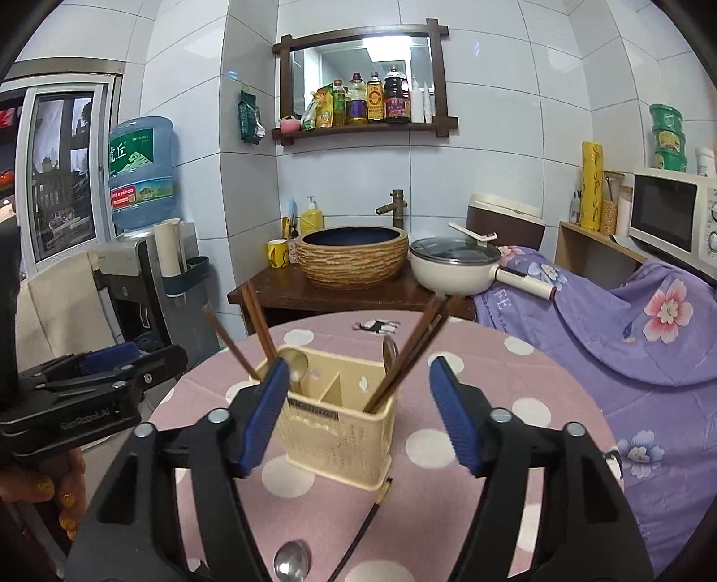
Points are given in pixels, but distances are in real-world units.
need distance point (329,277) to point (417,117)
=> It's about 698 mm.
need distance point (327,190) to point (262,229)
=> It's about 328 mm.
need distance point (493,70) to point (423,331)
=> It's about 1260 mm.
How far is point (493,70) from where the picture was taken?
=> I'd estimate 789 mm.
